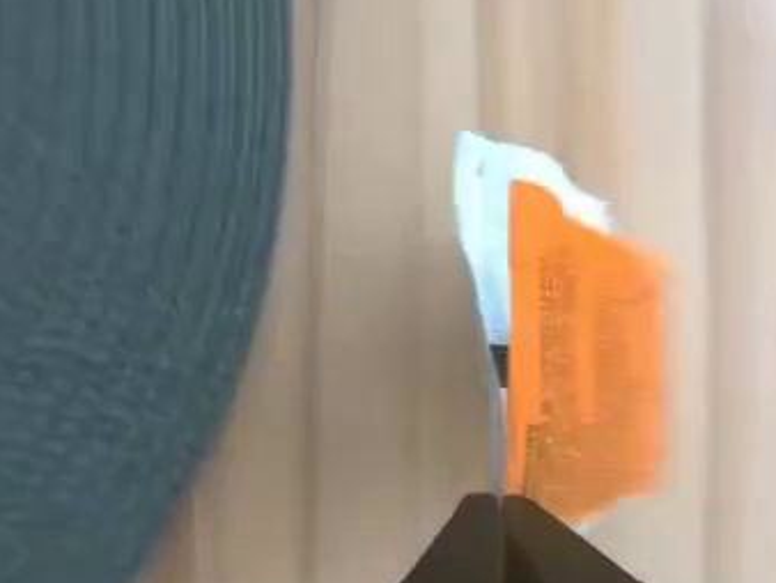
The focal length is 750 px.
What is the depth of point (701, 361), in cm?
17.2
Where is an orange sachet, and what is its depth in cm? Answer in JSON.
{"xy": [584, 405], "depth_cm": 13.6}
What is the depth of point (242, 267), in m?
0.140
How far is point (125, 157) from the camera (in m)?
0.133
